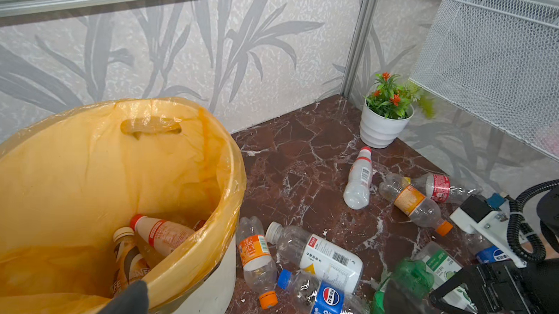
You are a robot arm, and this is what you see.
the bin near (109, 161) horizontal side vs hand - Left
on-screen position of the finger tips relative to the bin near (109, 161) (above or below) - Below
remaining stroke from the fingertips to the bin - 259 mm
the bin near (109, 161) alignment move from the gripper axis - 236 mm left / 78 mm down
